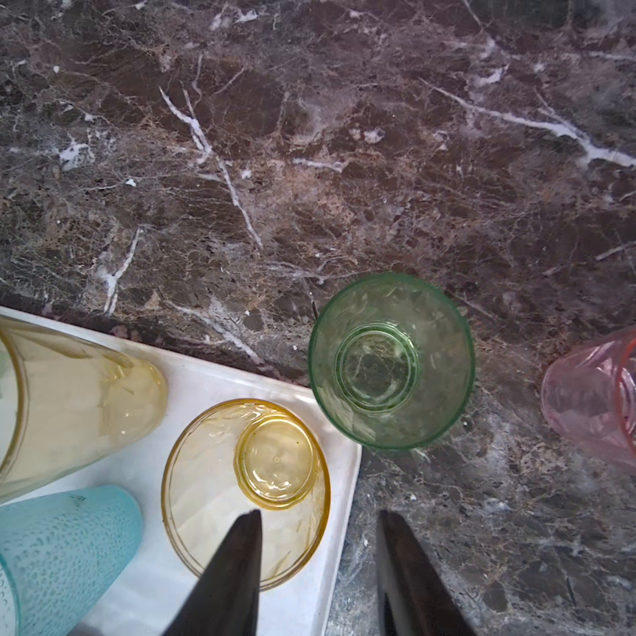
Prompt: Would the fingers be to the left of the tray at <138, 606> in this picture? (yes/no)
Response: no

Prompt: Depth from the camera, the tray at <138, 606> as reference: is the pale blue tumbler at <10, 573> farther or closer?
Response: closer

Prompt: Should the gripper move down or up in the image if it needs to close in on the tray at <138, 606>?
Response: down

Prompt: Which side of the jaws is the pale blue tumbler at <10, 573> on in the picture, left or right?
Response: left

